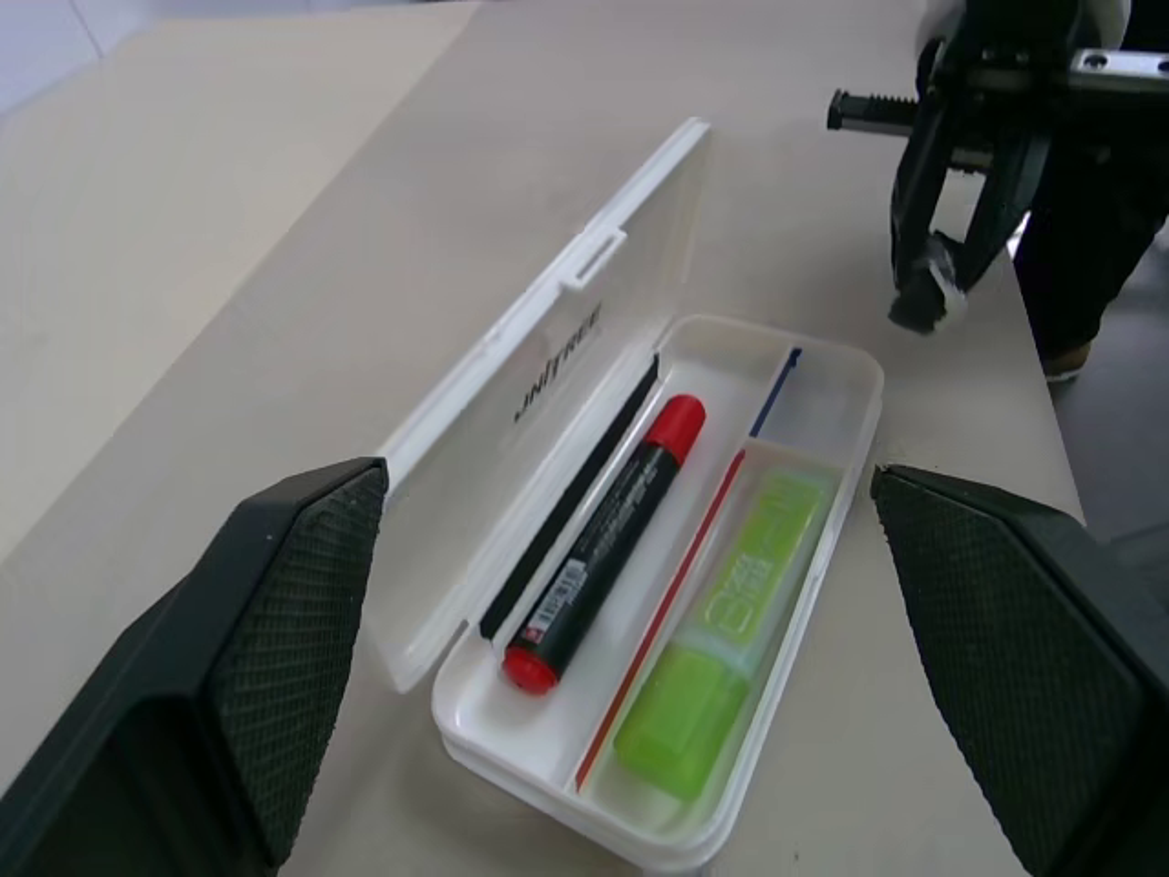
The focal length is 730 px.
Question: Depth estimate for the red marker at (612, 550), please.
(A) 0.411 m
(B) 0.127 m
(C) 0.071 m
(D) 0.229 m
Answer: D

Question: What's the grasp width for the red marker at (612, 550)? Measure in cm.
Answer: 1.6 cm

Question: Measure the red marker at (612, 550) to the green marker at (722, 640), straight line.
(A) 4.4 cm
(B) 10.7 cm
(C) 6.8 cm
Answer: A

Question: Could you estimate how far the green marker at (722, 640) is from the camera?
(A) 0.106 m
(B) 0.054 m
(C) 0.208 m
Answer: C

